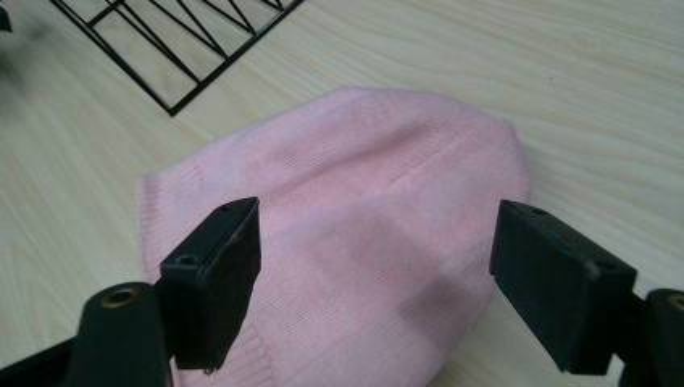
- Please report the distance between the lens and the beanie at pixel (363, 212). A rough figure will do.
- 0.18 m.
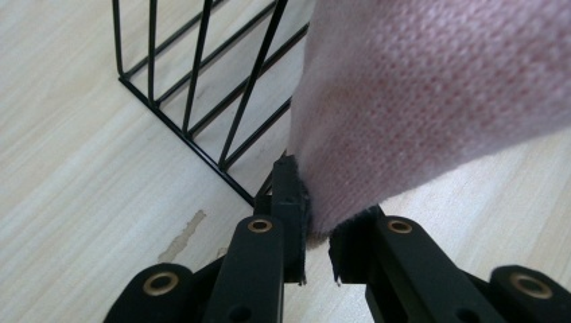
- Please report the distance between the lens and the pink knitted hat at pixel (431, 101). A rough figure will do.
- 0.05 m.
